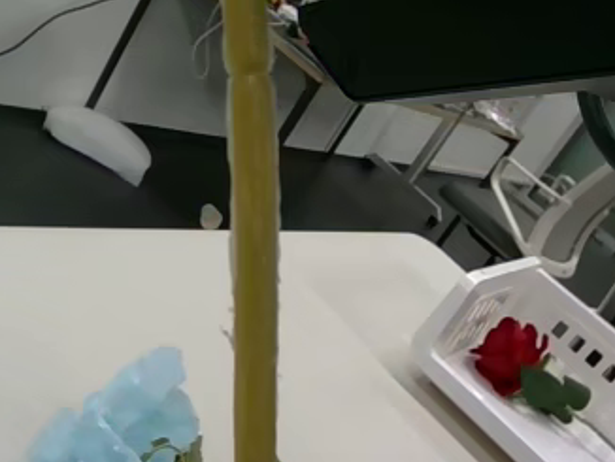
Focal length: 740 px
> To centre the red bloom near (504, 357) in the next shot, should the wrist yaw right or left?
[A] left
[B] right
[B] right
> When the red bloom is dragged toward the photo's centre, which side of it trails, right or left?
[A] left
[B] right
[B] right
